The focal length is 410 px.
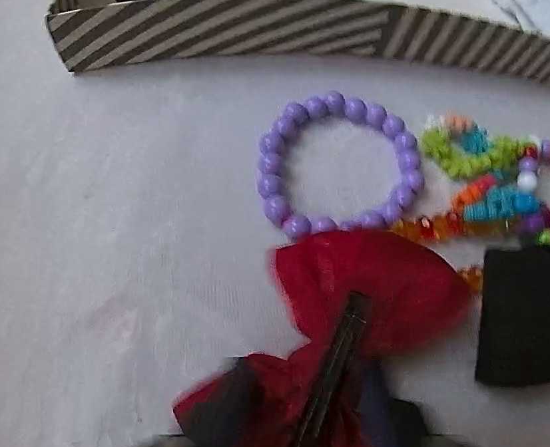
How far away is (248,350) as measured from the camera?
12.9cm

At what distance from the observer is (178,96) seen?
16.6cm

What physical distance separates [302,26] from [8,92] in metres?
0.14

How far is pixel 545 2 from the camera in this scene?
189 millimetres

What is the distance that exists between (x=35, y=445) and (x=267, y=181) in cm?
12.6

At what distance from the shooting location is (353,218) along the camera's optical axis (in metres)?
0.15

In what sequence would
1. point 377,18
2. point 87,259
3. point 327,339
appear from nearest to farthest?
1. point 327,339
2. point 87,259
3. point 377,18

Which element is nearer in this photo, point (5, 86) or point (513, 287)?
point (513, 287)

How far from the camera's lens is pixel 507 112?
0.18 m

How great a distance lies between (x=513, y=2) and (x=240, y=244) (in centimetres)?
23.7

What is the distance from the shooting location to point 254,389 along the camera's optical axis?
0.332ft

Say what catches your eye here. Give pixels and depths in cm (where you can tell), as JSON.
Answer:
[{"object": "red bow hair clip", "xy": [348, 343], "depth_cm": 11.0}, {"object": "purple bead bracelet", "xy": [341, 162]}]

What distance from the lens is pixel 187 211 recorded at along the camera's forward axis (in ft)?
0.48

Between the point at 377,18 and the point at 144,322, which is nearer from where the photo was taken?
the point at 144,322

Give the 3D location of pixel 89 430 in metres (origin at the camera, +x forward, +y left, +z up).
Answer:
(0.113, 0.063, -0.067)

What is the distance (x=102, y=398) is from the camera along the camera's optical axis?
0.12m

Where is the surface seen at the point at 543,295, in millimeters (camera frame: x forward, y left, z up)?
(115, -90, -23)

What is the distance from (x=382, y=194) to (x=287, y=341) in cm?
6.7
